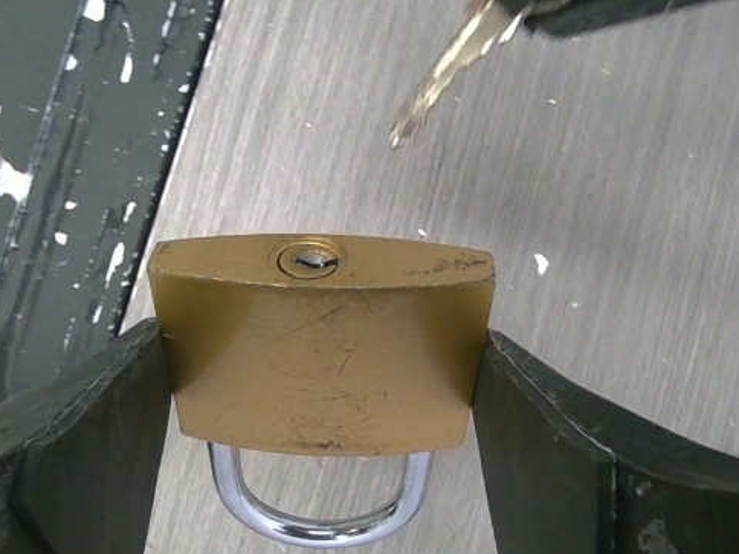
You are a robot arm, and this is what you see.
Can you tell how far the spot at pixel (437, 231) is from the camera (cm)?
around 33.5 cm
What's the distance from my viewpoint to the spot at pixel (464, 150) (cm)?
around 33.6 cm
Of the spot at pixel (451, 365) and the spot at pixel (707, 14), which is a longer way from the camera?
the spot at pixel (707, 14)
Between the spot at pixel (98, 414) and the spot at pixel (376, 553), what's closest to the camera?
the spot at pixel (98, 414)
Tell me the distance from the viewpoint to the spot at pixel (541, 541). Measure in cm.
around 10.4 cm
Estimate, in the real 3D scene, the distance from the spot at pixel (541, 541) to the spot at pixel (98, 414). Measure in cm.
around 7.1 cm
